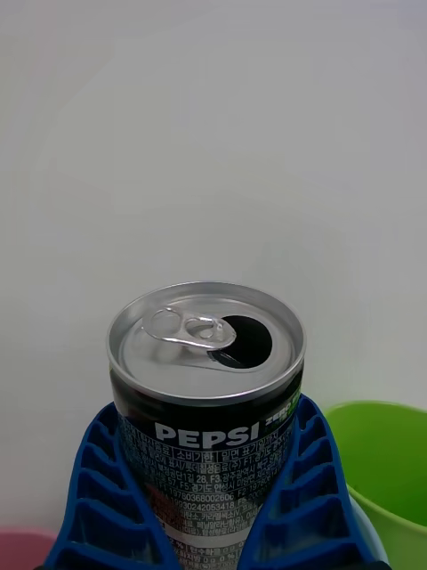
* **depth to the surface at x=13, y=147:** 22.7cm
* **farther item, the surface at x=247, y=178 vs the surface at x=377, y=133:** the surface at x=377, y=133
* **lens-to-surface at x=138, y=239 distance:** 26.1cm
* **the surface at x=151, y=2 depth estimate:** 25.0cm
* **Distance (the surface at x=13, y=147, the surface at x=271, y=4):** 23.0cm
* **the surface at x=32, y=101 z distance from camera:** 22.9cm
